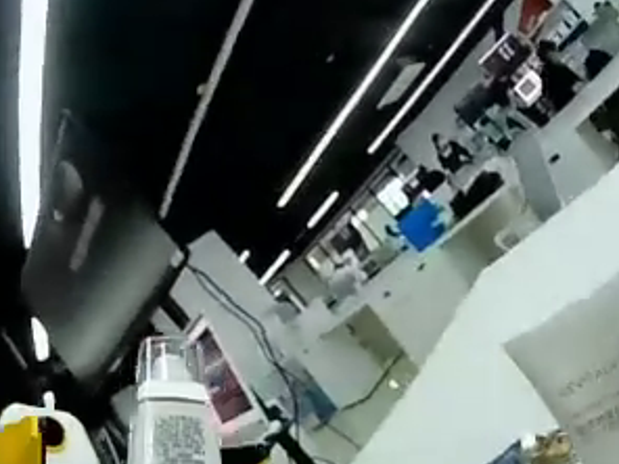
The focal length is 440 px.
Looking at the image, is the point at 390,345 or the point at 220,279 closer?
the point at 390,345

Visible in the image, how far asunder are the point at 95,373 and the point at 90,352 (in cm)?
6.6

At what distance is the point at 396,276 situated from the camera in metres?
3.203

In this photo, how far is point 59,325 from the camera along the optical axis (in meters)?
0.923

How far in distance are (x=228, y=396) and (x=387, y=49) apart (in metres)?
5.152

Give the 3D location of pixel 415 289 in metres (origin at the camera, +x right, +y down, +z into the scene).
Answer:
(0.709, 0.348, 2.880)

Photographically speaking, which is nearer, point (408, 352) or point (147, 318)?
point (147, 318)

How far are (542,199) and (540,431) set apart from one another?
1828 mm

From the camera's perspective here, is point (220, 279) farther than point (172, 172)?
Yes

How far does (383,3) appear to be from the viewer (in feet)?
14.046

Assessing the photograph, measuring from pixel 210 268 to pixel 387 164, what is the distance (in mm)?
2891

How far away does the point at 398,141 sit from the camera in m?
6.189

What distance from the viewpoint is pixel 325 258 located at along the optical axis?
5.982 m

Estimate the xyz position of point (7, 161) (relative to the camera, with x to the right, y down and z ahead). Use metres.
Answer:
(-1.764, -0.524, 2.224)

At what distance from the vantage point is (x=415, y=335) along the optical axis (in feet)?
9.906

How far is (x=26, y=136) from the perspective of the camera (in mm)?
1918

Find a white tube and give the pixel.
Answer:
(607, 437)

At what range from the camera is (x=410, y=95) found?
6.108m
